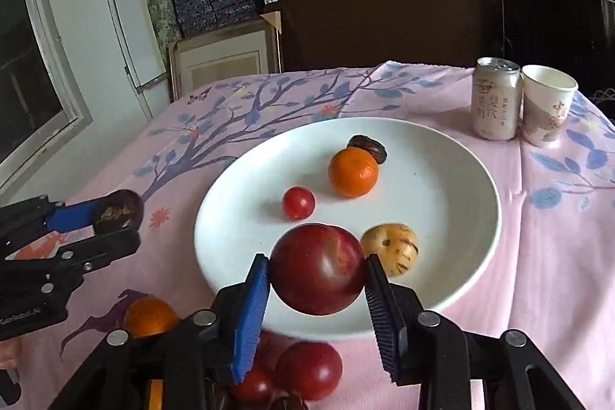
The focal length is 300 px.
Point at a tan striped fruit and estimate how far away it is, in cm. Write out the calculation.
Pixel: (392, 242)
Edge pixels: (372, 227), (414, 265)
Apparent size = √((414 − 372)² + (265 − 227)²) = 57 px
Real size ≈ 3.8 cm
Depth = focal length × real size / apparent size = 300 × 3.8 / 57 = 20.0 cm
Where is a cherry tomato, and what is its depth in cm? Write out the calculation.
Pixel: (298, 202)
Edge pixels: (281, 203), (315, 203)
Apparent size = 315 − 281 = 34 px
Real size ≈ 2.9 cm
Depth = focal length × real size / apparent size = 300 × 2.9 / 34 = 25.6 cm
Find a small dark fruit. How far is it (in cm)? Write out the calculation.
Pixel: (368, 148)
Edge pixels: (351, 138), (386, 157)
Apparent size = √((386 − 351)² + (157 − 138)²) = 40 px
Real size ≈ 4.0 cm
Depth = focal length × real size / apparent size = 300 × 4.0 / 40 = 30.0 cm
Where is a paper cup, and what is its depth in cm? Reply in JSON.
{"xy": [547, 111], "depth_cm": 25.0}
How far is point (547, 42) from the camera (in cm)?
67.7
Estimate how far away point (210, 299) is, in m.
0.220
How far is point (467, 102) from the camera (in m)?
0.387
